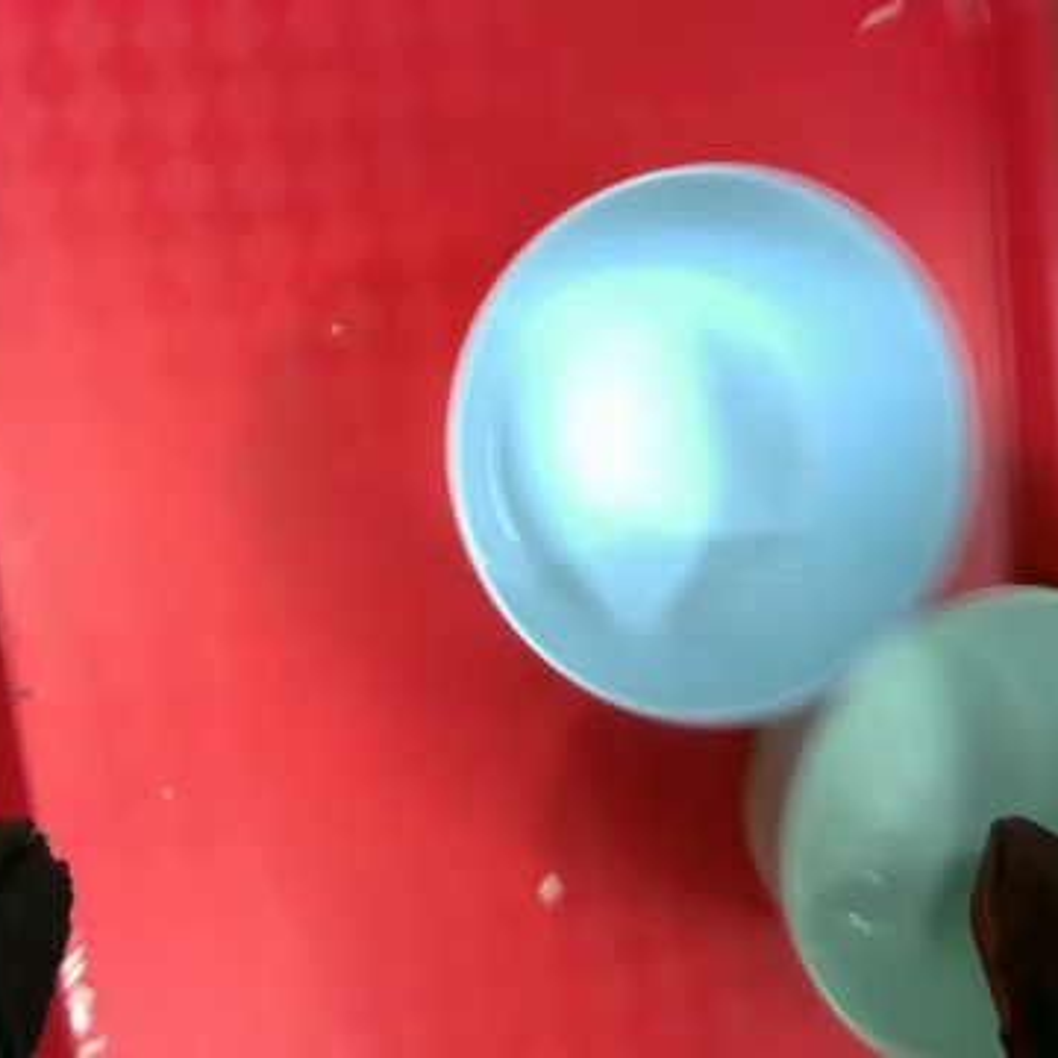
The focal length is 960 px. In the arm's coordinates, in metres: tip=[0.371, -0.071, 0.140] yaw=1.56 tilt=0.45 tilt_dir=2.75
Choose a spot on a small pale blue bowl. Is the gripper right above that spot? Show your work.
Small pale blue bowl: at (712, 421)
Going straight down, the gripper lands at: (414, 638)
Error right in the image ≈ 0.077 m
Error up in the image ≈ 0.057 m
Image right, in the arm's axes = (cos(yaw), sin(yaw)) = (cos(1.56), sin(1.56)) = (0.011, 1.000)
Image up, in the arm's axes = (-sin(yaw), cos(yaw)) = (-1.000, 0.011)
Move = error right × image right + error up × image up = 0.077 × (0.011, 1.000) + 0.057 × (-1.000, 0.011) = (-0.056, 0.078) m
Target = tip + move = (0.371, -0.071) + (-0.056, 0.078) = (0.315, 0.007) m
Length of the move = √((-0.056)² + 0.078²) = 0.096 m
Lined up (within 0.02 m)? 0.096 ≥ 0.02, so no
